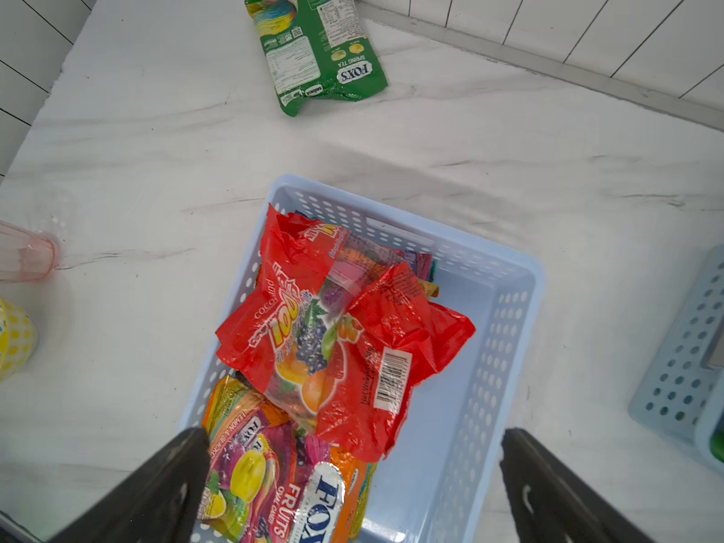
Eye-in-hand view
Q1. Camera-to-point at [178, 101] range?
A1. 40.1 cm

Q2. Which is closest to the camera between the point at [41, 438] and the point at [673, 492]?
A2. the point at [673, 492]

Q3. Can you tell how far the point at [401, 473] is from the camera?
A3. 32.1 cm

